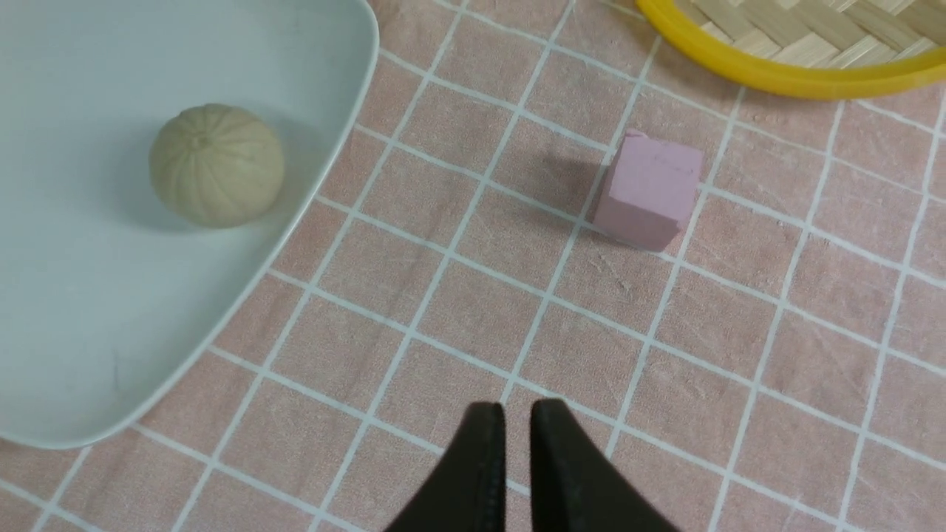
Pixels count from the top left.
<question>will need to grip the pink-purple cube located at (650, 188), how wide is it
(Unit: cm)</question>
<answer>3.8 cm</answer>
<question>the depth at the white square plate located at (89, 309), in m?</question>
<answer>0.285 m</answer>
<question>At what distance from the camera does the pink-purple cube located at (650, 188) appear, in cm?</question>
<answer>27.6 cm</answer>
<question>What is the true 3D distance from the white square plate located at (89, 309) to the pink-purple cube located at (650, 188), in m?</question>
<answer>0.241 m</answer>
